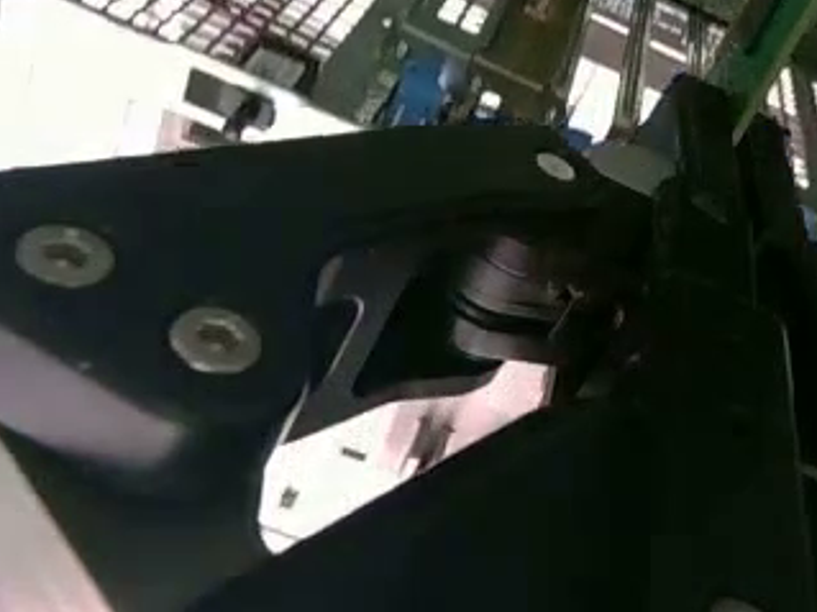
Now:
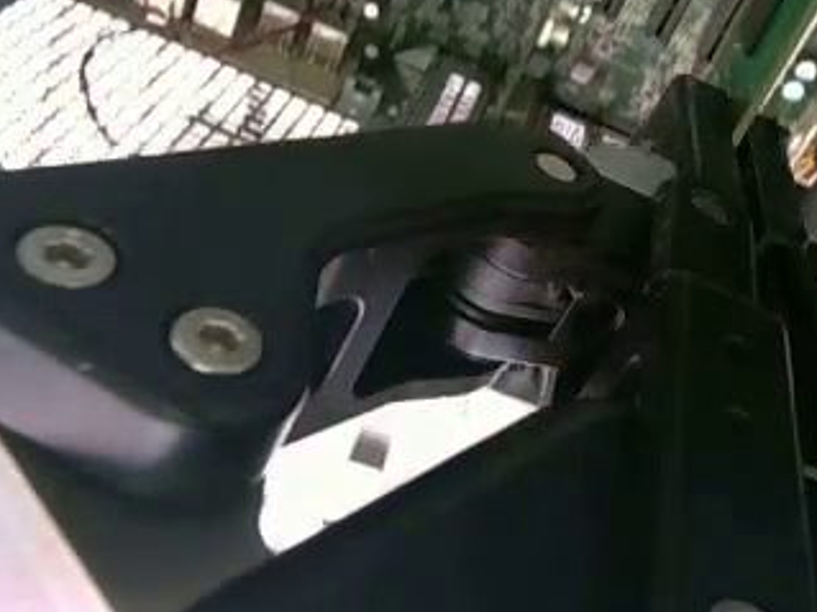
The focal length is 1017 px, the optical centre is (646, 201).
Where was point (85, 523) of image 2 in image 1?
on the gripper
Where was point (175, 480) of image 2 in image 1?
on the gripper
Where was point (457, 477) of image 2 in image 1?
on the gripper
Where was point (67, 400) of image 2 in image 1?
on the gripper
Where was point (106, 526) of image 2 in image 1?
on the gripper
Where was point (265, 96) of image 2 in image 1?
out of view
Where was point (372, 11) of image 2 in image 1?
out of view
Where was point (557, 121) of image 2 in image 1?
out of view
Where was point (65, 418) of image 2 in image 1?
on the gripper
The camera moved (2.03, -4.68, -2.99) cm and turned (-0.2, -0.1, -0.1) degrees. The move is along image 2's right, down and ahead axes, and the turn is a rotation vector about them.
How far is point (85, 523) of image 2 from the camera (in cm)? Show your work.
In image 1: it moves with the camera, so can't triangulate
Estimated depth ≈ 6.6 cm
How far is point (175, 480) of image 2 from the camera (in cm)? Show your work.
In image 1: it moves with the camera, so can't triangulate
Estimated depth ≈ 6.8 cm
